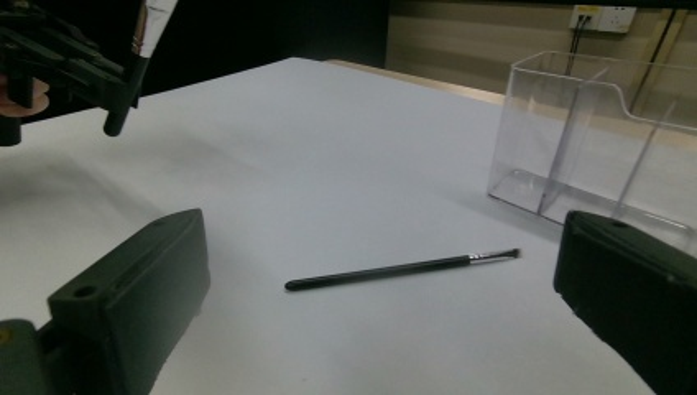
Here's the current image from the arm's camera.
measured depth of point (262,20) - 99 centimeters
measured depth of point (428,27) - 158 centimeters
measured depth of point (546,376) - 16 centimeters
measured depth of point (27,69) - 23 centimeters
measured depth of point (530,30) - 133 centimeters
